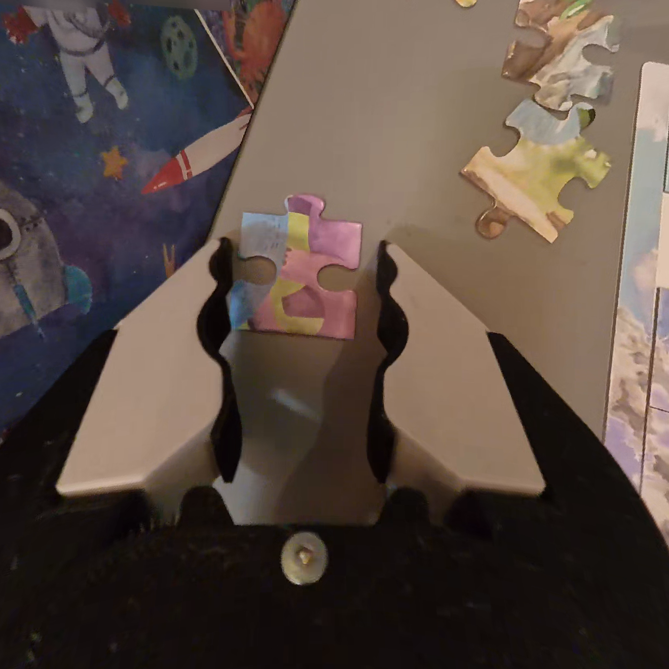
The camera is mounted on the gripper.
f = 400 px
Q1. Is the surface at (632, 7) out past 7.8 centimetres from the camera?
A1. yep

Q2. Is the surface at (457, 91) out past 10 centimetres from the camera?
A2. yep

Q3. Is the surface at (591, 327) out past 9.5 centimetres from the camera?
A3. yep

Q4. Is the surface at (34, 313) out past 4 centimetres from the camera?
A4. yep

Q5. Is the surface at (544, 418) out past 5 centimetres from the camera?
A5. yep

Q6. Is the surface at (61, 236) out past 20 centimetres from the camera?
A6. nope

Q7. Find the distance between the surface at (305, 426) and the camera. In cm, please. Number only.
A7. 14

Q8. Estimate the distance that separates the surface at (591, 327) and the surface at (305, 426). In cm, please. Number only.
A8. 11

